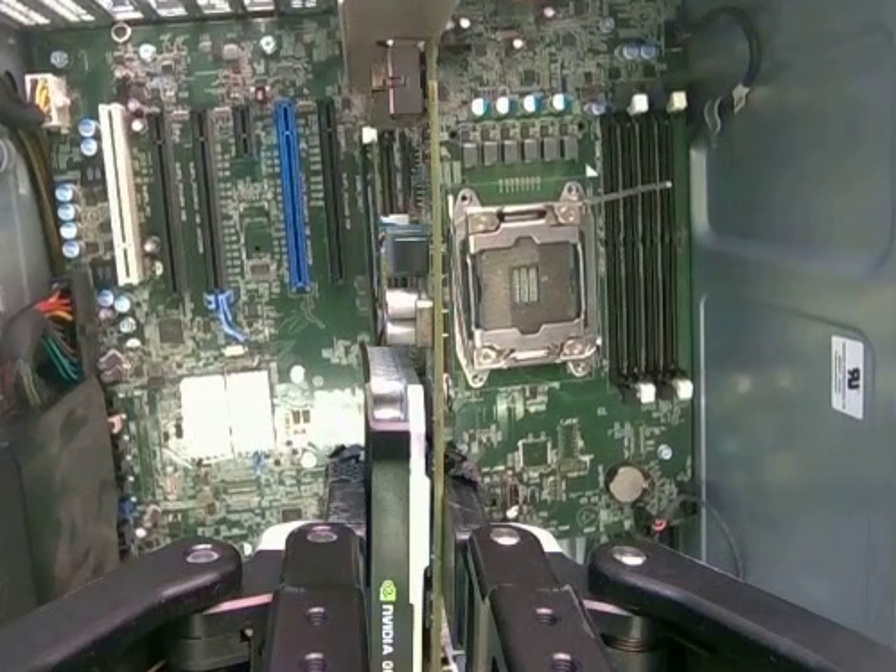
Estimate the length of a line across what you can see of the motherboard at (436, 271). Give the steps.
Physical size ≈ 30.4 cm
Endpoints: (98, 309), (687, 244)
Size in pixels = √((687 - 98)² + (309 - 244)²) = 593 px
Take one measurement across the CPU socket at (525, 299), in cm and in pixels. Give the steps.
Physical size ≈ 8.3 cm
Endpoints: (520, 206), (529, 366)
Size in pixels = √((529 - 520)² + (366 - 206)²) = 160 px
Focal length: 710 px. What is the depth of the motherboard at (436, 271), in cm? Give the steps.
Distance from the camera = focal length · physical size / size in pixels = 710 · 30.4 / 593 = 36.4 cm
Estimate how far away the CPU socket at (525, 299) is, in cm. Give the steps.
Distance from the camera = focal length · physical size / size in pixels = 710 · 8.3 / 160 = 36.8 cm
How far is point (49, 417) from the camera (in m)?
0.274
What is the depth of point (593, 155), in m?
0.364
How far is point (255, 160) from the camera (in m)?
0.350
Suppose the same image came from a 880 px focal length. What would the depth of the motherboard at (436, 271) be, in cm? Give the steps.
Distance from the camera = focal length · physical size / size in pixels = 880 · 30.4 / 593 = 45.1 cm
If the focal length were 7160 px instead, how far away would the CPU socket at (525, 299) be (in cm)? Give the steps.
Distance from the camera = focal length · physical size / size in pixels = 7160 · 8.3 / 160 = 371.4 cm
